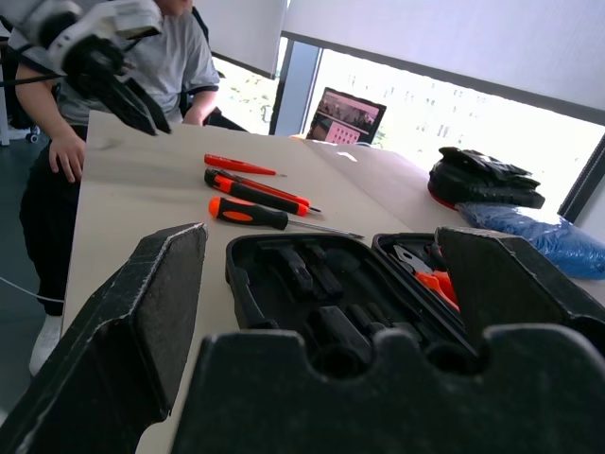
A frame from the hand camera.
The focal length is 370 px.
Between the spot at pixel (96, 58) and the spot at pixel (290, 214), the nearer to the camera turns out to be the spot at pixel (96, 58).
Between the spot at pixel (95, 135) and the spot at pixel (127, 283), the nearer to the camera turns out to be the spot at pixel (127, 283).
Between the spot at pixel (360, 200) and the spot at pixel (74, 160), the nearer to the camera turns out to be the spot at pixel (360, 200).
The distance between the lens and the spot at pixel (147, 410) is 2.6 inches.
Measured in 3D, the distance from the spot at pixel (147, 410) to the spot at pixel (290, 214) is 16.3 inches.
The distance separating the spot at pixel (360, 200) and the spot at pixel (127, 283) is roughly 21.8 inches.
